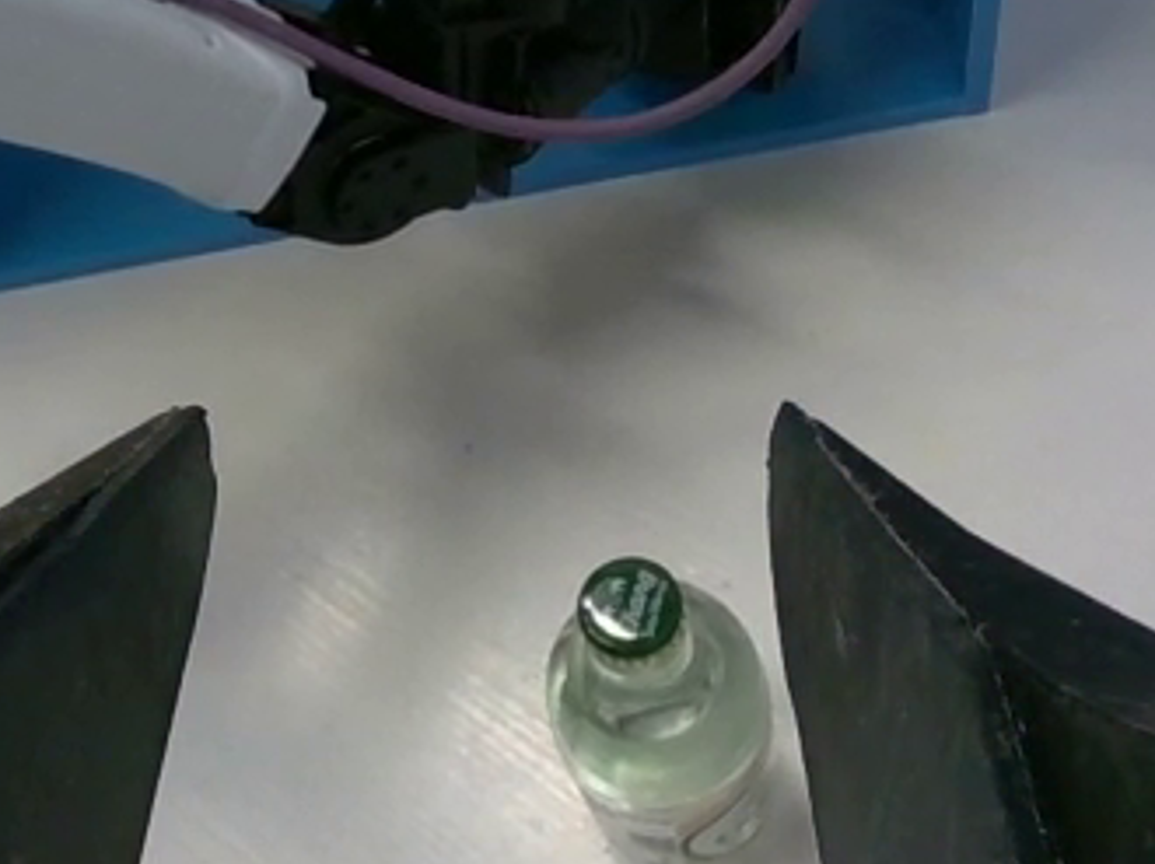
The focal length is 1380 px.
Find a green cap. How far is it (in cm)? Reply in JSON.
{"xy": [631, 599], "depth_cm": 34.9}
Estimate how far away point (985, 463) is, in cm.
53.4
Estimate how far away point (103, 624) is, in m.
0.113
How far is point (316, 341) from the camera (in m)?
0.628
